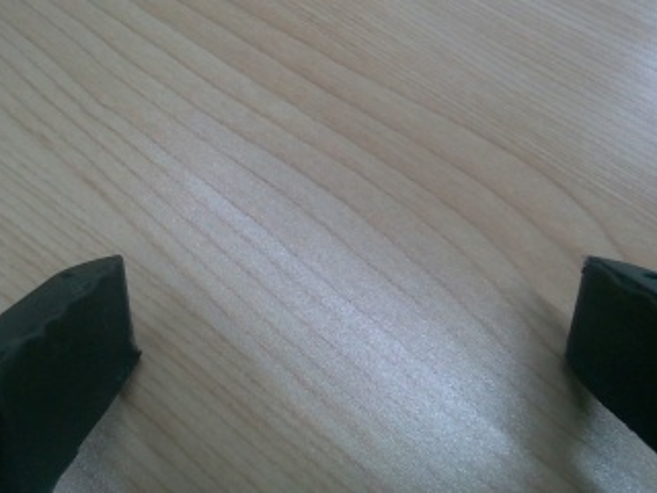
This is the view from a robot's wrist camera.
Taking depth into account, the spot at (x=323, y=66) and the spot at (x=196, y=56) are 4 cm apart.
Looking at the spot at (x=196, y=56) and the spot at (x=306, y=284), the one further back is the spot at (x=196, y=56).
The spot at (x=101, y=378) lies at roughly 7 cm from the camera.
The spot at (x=323, y=66) appears at a camera distance of 13 cm.
The estimated depth of the spot at (x=235, y=128) from the camera is 12 cm.
The spot at (x=380, y=282) lies at roughly 10 cm from the camera.
The spot at (x=5, y=229) sits 11 cm from the camera.
